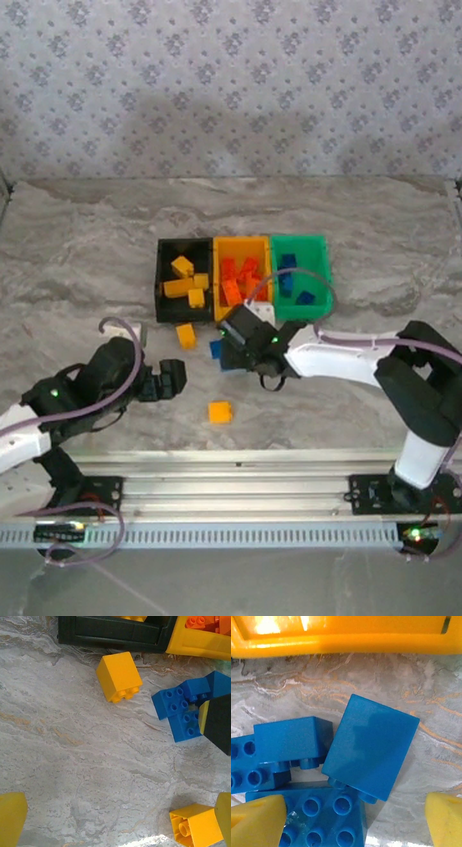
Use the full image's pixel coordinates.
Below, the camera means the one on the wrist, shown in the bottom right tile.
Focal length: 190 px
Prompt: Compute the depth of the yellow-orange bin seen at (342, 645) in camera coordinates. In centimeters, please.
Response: The depth is 8.5cm.

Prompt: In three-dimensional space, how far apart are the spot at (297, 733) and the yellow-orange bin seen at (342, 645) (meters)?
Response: It's about 0.046m.

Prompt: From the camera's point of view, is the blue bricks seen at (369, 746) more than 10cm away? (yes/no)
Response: No.

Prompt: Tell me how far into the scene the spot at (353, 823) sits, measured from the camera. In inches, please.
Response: Approximately 3.7in.

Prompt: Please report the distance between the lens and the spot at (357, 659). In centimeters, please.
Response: Estimated at 11.6cm.

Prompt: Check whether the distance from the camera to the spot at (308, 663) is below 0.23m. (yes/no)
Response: Yes.

